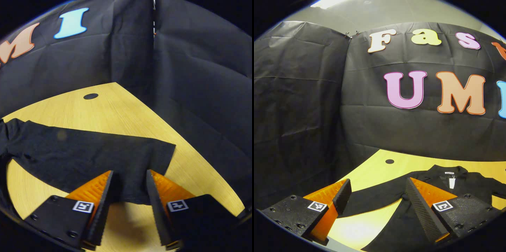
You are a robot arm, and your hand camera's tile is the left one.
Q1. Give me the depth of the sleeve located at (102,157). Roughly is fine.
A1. It's 17 centimeters away.

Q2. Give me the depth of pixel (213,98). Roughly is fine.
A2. It's 43 centimeters away.

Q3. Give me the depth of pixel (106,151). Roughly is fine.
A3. It's 18 centimeters away.

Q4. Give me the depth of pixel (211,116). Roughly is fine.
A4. It's 47 centimeters away.

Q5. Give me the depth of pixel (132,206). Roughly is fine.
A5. It's 11 centimeters away.

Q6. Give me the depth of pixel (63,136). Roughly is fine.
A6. It's 21 centimeters away.

